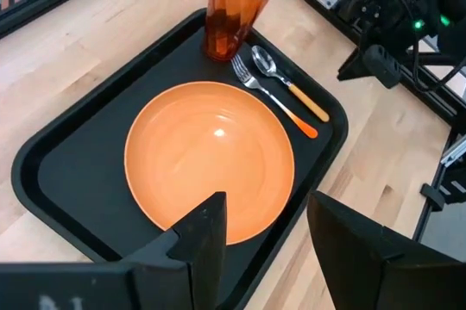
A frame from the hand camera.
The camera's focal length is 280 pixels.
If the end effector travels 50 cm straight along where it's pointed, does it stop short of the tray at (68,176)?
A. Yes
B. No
B.

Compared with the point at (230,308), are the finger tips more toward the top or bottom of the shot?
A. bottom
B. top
B.

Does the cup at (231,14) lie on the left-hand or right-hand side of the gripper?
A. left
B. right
A.

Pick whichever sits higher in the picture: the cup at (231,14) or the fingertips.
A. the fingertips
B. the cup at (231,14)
B.

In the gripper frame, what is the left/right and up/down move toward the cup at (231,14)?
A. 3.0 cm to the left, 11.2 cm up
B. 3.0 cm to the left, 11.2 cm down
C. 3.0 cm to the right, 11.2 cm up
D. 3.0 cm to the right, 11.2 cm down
A.

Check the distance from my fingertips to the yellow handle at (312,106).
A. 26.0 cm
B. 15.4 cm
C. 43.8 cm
C.

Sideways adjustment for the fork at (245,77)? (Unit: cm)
1.1 cm to the left

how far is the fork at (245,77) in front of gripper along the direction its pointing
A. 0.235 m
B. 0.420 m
B.

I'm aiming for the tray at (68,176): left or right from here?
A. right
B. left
B.

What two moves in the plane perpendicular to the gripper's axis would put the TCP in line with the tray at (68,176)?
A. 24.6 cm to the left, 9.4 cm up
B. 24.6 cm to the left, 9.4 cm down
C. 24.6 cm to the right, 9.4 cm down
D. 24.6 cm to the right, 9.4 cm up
B.

